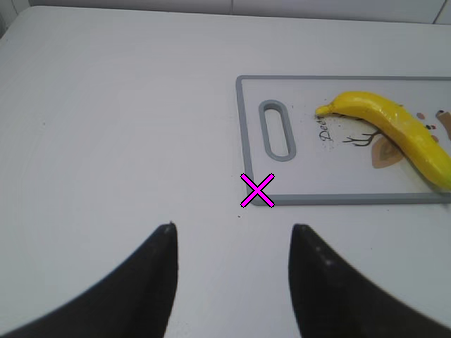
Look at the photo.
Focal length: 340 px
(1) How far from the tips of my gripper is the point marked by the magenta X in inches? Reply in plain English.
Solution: Approximately 11.1 in.
